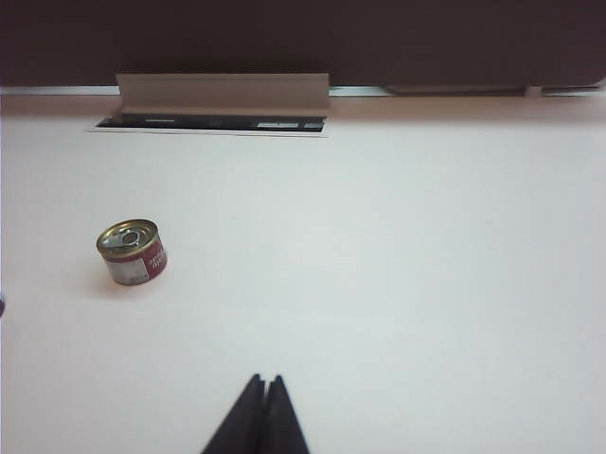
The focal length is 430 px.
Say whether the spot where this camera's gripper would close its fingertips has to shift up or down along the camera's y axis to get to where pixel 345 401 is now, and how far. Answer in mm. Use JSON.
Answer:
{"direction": "down", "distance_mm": 84}

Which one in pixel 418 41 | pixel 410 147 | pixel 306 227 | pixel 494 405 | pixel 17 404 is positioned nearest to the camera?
pixel 494 405

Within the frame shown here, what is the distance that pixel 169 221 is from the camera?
1.568ft

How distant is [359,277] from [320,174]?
188 mm

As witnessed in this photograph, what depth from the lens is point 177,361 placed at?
0.331m

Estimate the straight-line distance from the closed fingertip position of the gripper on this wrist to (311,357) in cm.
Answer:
23.9

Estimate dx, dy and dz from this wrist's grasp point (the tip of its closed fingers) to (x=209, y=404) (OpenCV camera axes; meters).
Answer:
(-0.060, 0.087, 0.206)

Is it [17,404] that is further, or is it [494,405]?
[17,404]

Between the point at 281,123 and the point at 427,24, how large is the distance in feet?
0.841

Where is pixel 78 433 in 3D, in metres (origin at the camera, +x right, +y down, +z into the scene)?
(-0.155, 0.140, 0.291)

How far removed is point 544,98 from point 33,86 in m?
0.917

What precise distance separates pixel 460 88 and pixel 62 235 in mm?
601

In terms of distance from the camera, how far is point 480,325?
33.9 cm

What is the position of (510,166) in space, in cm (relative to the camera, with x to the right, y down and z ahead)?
(24.5, -7.1, 52.4)

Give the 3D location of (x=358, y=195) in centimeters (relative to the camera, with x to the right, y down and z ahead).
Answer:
(5.8, -3.5, 49.6)

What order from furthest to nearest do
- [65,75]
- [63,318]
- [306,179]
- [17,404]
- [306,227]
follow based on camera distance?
[65,75], [306,179], [306,227], [63,318], [17,404]

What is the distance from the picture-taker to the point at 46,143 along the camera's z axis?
0.663m

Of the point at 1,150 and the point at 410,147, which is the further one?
the point at 1,150

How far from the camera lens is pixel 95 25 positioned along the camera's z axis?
0.722m

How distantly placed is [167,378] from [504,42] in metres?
0.627

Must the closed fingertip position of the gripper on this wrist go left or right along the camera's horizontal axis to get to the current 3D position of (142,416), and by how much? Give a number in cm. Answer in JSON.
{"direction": "left", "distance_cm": 10.5}

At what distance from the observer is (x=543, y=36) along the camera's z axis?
61.6 centimetres

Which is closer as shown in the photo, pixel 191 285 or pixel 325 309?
pixel 325 309

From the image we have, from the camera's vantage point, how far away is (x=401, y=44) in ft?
2.148

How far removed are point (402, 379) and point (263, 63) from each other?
57.0 centimetres

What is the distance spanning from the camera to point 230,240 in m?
0.445

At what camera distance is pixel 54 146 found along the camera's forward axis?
2.149 feet
